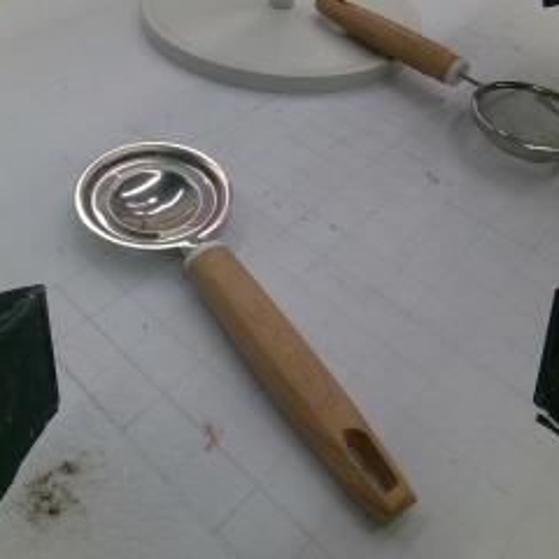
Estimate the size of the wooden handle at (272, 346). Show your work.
Physical size ≈ 12.2 cm
Edges: (198, 248), (398, 514)
Size in pixels = √((398 - 198)² + (514 - 248)²) = 333 px
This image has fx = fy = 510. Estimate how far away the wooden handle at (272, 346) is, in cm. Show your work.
Depth = focal length · physical size / size in pixels = 510 · 12.2 / 333 = 18.7 cm
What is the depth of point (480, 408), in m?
0.194
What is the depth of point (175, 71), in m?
0.331
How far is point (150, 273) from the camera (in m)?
0.226
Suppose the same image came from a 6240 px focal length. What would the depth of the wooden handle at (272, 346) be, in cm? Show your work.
Depth = focal length · physical size / size in pixels = 6240 · 12.2 / 333 = 228.6 cm
